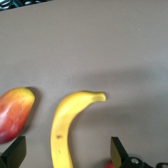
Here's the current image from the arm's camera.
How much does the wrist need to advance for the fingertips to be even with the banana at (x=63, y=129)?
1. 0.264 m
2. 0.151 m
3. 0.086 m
3. 0.086 m
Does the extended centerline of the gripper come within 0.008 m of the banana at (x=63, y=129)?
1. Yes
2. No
2. No
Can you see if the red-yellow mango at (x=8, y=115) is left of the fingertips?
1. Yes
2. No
1. Yes
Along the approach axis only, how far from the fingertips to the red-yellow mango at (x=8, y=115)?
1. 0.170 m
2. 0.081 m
2. 0.081 m
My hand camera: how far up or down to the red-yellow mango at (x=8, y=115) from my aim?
Up 0.012 m.
